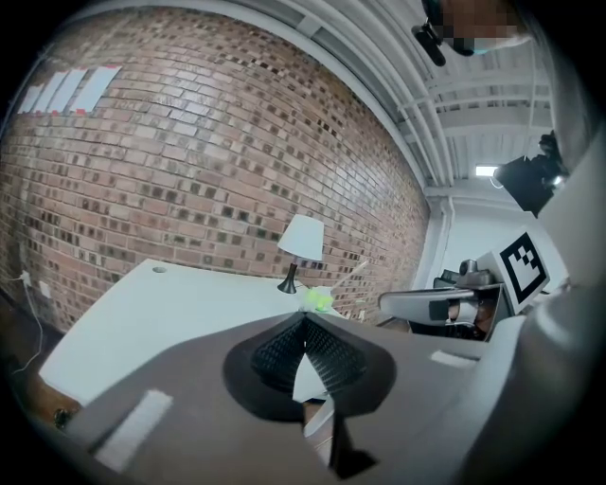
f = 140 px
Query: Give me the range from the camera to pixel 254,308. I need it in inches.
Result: 17 inches.
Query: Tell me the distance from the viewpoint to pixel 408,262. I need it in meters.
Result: Roughly 2.01 meters.
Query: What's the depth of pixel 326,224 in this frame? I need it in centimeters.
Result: It's 93 centimeters away.
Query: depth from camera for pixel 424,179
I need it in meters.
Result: Pixel 424,179 sits about 1.99 meters away.
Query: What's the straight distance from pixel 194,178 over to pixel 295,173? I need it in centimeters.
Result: 51 centimeters
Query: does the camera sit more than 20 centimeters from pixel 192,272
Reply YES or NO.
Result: YES
